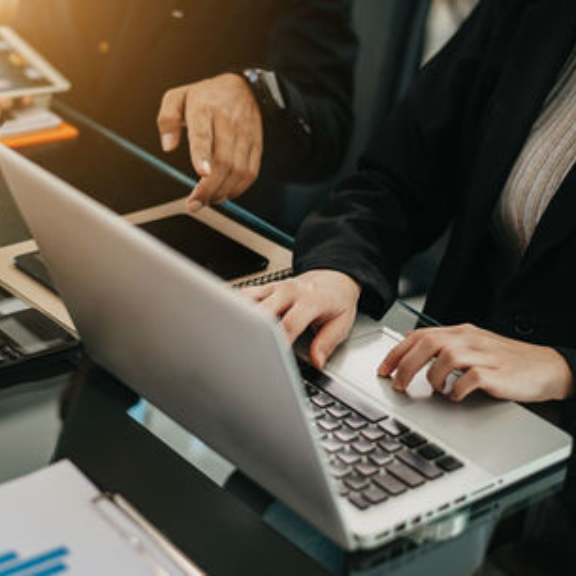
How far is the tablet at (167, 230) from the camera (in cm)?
132.2
